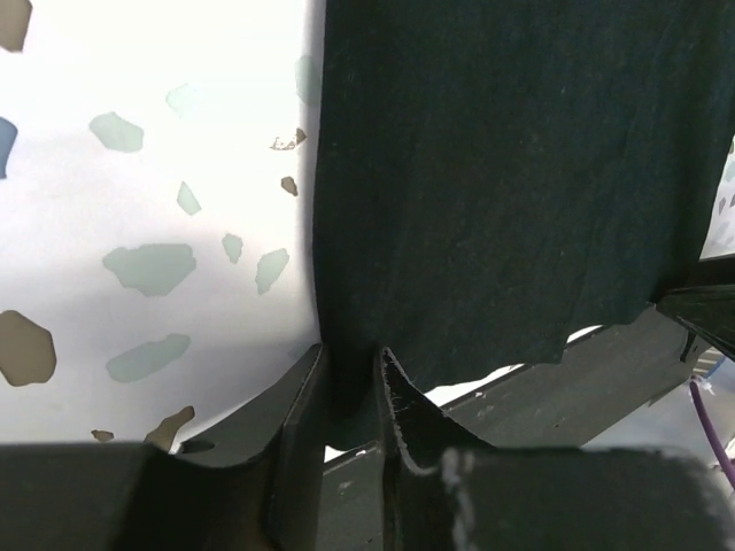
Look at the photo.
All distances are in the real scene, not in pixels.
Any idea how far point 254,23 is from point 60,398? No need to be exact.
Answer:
10 cm
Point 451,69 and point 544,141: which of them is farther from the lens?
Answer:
point 544,141
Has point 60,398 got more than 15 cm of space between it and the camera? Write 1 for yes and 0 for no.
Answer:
0
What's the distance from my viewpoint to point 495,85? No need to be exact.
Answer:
14 cm
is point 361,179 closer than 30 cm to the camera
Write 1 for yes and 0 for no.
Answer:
1
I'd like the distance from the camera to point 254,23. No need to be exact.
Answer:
10 cm
